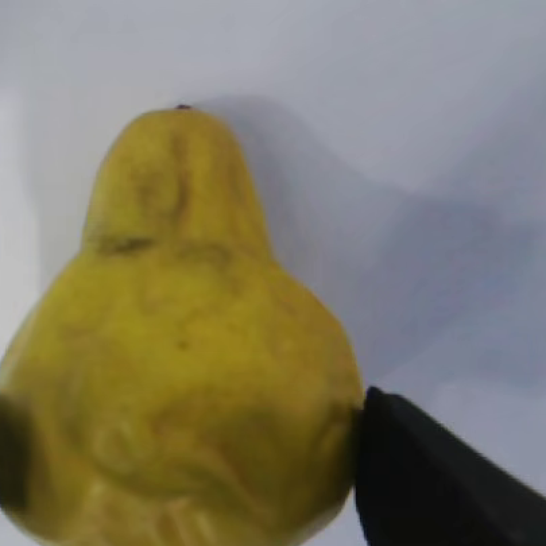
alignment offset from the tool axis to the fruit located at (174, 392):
right by 0 cm / up by 2 cm
